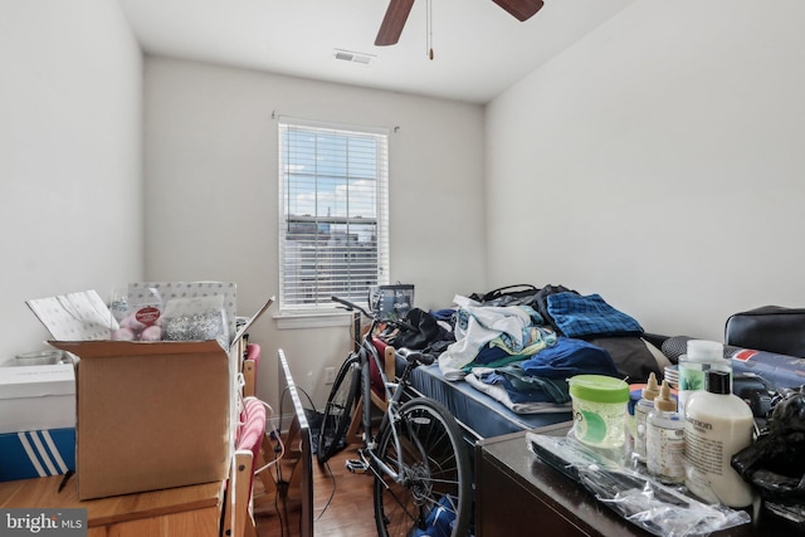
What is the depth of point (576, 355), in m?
1.469
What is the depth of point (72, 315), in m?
0.832
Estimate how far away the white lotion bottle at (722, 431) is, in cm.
59.0
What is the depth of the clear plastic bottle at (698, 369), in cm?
69.8
